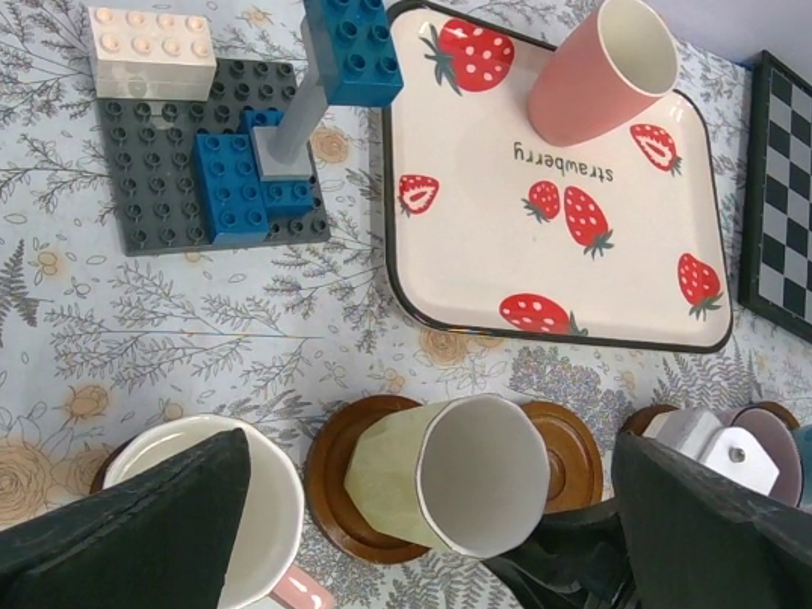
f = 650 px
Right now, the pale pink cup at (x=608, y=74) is 40.9 centimeters from the gripper tips.
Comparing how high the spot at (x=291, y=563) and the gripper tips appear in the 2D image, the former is lower.
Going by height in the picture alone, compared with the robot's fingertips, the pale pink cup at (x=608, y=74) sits higher.
